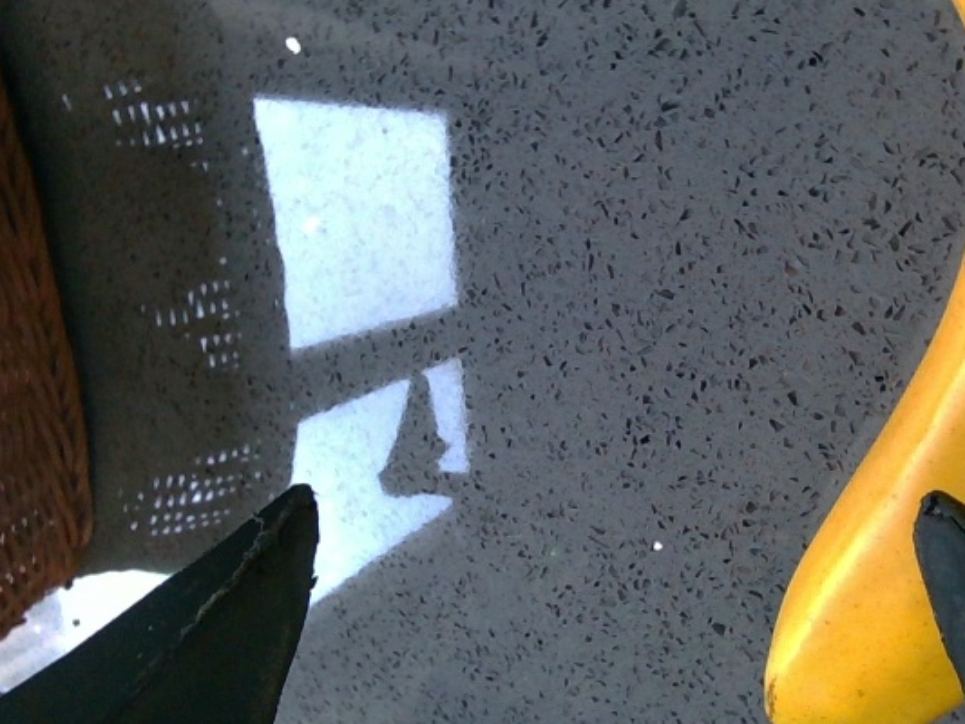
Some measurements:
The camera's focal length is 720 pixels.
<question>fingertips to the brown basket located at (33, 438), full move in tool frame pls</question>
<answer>7 in to the left / 3 in down / 4 in forward</answer>
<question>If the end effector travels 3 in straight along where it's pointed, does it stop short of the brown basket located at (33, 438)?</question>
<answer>yes</answer>
